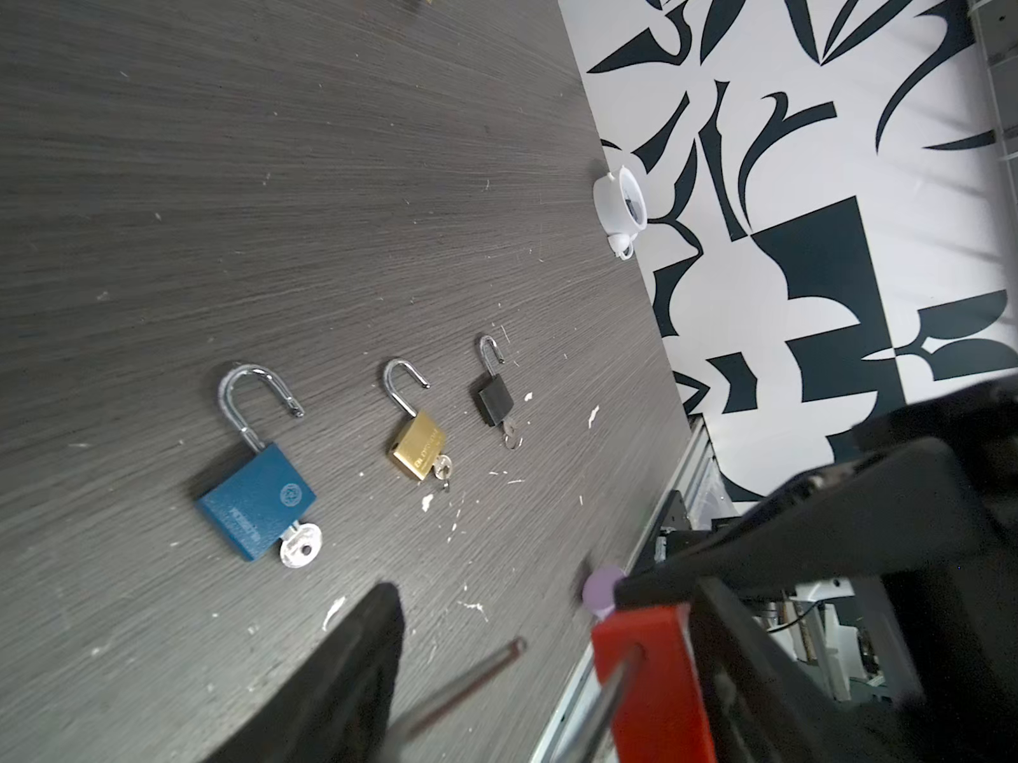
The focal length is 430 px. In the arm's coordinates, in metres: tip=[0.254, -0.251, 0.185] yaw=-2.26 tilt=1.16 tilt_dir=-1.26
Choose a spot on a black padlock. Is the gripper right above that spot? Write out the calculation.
Black padlock: at (494, 398)
Going straight down, the gripper lands at: (238, 592)
Offset right in the image ≈ 0.143 m
Offset up in the image ≈ 0.123 m
Image right, in the arm's axes = (cos(yaw), sin(yaw)) = (cos(-2.26), sin(-2.26)) = (-0.636, -0.772)
Image up, in the arm's axes = (-sin(yaw), cos(yaw)) = (0.772, -0.636)
Move = offset right * image right + offset up * image up = 0.143 * (-0.636, -0.772) + 0.123 * (0.772, -0.636) = (0.004, -0.189) m
Target = tip + move = (0.254, -0.251) + (0.004, -0.189) = (0.258, -0.440) m
Distance to move = sqrt(0.004^2 + (-0.189)^2) = 0.189 m
Lined up (within 0.02 m)? 0.189 >= 0.02, so no
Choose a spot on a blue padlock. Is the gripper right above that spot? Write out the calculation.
Blue padlock: at (258, 503)
Going straight down, the gripper lands at: (238, 592)
Offset right in the image ≈ -0.005 m (measured in the arm's xy plane; from this camera angle, the point appears right of the landing spot)
Offset up in the image ≈ 0.035 m
Image right, in the arm's axes = (cos(yaw), sin(yaw)) = (cos(-2.26), sin(-2.26)) = (-0.636, -0.772)
Image up, in the arm's axes = (-sin(yaw), cos(yaw)) = (0.772, -0.636)
Move = offset right * image right + offset up * image up = -0.005 * (-0.636, -0.772) + 0.035 * (0.772, -0.636) = (0.030, -0.018) m
Target = tip + move = (0.254, -0.251) + (0.030, -0.018) = (0.284, -0.269) m
Distance to move = sqrt(0.030^2 + (-0.018)^2) = 0.035 m
Lined up (within 0.02 m)? 0.035 >= 0.02, so no
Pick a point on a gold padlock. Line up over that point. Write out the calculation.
Gold padlock: at (420, 453)
Going straight down, the gripper lands at: (238, 592)
Offset right in the image ≈ 0.082 m
Offset up in the image ≈ 0.072 m
Image right, in the arm's axes = (cos(yaw), sin(yaw)) = (cos(-2.26), sin(-2.26)) = (-0.636, -0.772)
Image up, in the arm's axes = (-sin(yaw), cos(yaw)) = (0.772, -0.636)
Move = offset right * image right + offset up * image up = 0.082 * (-0.636, -0.772) + 0.072 * (0.772, -0.636) = (0.003, -0.109) m
Target = tip + move = (0.254, -0.251) + (0.003, -0.109) = (0.257, -0.360) m
Distance to move = sqrt(0.003^2 + (-0.109)^2) = 0.109 m
Lined up already (within 0.02 m)? 0.109 >= 0.02, so no
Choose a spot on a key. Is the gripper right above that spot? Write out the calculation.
Key: at (299, 545)
Going straight down, the gripper lands at: (238, 592)
Offset right in the image ≈ 0.020 m
Offset up in the image ≈ 0.019 m
Image right, in the arm's axes = (cos(yaw), sin(yaw)) = (cos(-2.26), sin(-2.26)) = (-0.636, -0.772)
Image up, in the arm's axes = (-sin(yaw), cos(yaw)) = (0.772, -0.636)
Move = offset right * image right + offset up * image up = 0.020 * (-0.636, -0.772) + 0.019 * (0.772, -0.636) = (0.002, -0.028) m
Target = tip + move = (0.254, -0.251) + (0.002, -0.028) = (0.256, -0.279) m
Distance to move = sqrt(0.002^2 + (-0.028)^2) = 0.028 m
Lined up (within 0.02 m)? 0.028 >= 0.02, so no
